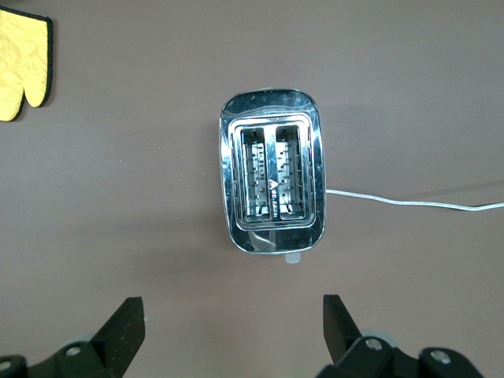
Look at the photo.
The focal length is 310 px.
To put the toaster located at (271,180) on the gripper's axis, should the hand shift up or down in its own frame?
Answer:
up
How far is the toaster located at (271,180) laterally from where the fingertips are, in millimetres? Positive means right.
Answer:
+40
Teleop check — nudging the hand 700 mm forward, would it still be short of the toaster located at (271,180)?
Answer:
No.
